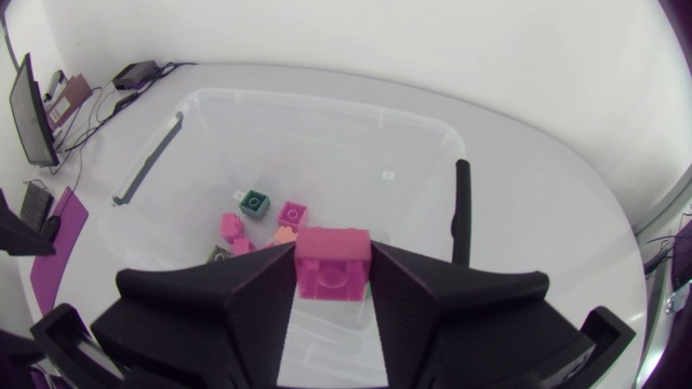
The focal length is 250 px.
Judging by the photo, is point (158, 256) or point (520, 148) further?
point (520, 148)

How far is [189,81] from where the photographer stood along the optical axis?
0.591m

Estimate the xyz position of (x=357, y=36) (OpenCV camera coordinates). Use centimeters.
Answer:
(4.6, -31.8, 46.7)

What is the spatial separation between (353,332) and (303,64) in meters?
0.584

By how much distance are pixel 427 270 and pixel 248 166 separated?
0.289 metres

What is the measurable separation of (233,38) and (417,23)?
1.572ft

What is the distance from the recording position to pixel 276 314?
73mm

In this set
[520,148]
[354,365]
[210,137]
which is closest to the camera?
[354,365]

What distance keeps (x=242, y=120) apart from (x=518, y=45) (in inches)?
20.44

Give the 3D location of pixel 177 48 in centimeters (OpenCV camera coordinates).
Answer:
(-54.0, -45.7, 61.8)

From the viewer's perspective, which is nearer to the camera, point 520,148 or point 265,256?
point 265,256

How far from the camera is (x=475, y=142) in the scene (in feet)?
1.372

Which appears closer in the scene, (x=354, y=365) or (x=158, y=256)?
(x=354, y=365)

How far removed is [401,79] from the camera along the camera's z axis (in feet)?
1.709

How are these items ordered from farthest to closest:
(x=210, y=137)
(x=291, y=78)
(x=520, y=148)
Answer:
(x=291, y=78), (x=520, y=148), (x=210, y=137)

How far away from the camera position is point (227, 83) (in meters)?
0.557

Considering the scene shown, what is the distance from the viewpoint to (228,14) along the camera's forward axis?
48.7 centimetres

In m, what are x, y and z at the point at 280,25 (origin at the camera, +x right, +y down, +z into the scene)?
(-0.133, -0.374, 0.491)

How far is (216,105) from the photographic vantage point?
0.781ft

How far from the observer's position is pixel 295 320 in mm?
259

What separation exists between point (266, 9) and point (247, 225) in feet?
1.604

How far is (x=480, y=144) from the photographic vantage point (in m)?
0.415
